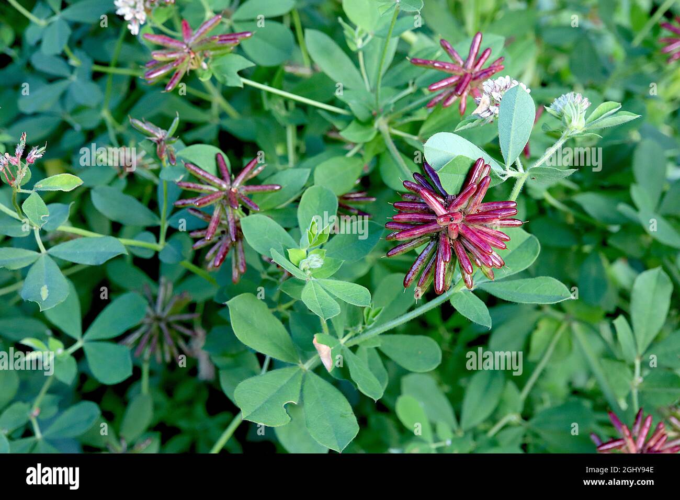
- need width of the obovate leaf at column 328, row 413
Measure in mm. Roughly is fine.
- 11 millimetres
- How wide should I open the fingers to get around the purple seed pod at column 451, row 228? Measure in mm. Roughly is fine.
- 30 millimetres
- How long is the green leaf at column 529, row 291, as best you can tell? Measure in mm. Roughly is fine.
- 22 millimetres
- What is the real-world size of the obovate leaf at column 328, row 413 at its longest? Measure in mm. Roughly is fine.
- 20 millimetres
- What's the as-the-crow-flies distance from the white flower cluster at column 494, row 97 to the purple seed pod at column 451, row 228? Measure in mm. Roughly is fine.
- 34 millimetres
